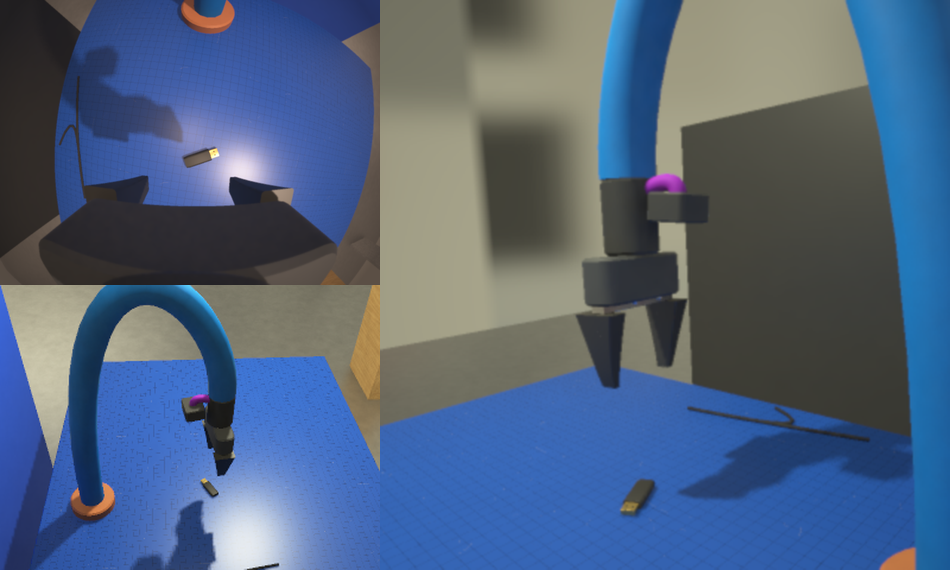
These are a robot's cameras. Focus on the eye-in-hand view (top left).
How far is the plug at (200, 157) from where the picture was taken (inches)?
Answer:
9.0
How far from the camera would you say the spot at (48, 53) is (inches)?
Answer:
12.1
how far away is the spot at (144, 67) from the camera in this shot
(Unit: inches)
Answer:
8.8
